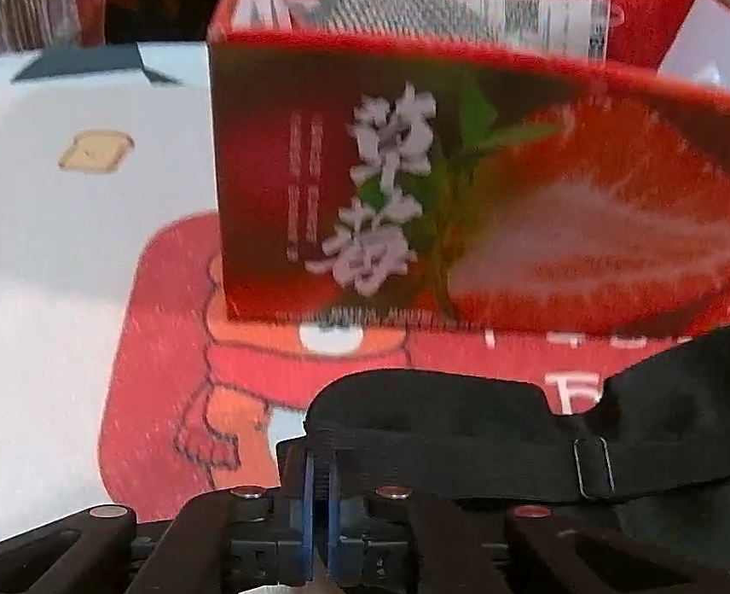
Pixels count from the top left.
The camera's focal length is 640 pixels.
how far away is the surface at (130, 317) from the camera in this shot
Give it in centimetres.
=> 26.6 cm
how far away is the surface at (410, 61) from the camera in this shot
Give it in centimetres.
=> 19.0 cm
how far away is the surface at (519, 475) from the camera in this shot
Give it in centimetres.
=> 18.5 cm
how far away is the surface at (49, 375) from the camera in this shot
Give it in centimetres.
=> 23.8 cm
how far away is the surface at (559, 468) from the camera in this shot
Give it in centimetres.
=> 19.0 cm
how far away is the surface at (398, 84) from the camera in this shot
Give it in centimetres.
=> 19.6 cm
